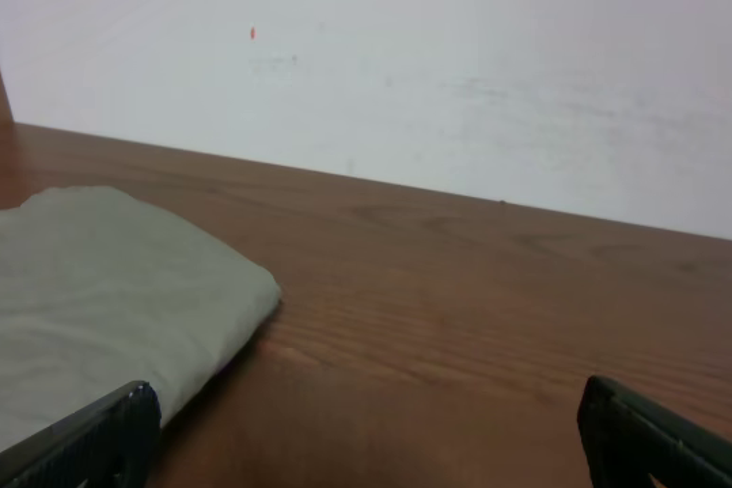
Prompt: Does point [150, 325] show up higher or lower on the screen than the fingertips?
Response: higher

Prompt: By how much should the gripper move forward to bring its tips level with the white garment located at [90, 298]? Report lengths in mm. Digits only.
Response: 136

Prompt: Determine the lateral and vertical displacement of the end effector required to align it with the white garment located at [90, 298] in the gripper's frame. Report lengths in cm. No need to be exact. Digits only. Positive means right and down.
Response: -15, 6

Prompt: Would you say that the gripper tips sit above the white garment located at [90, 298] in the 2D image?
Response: no

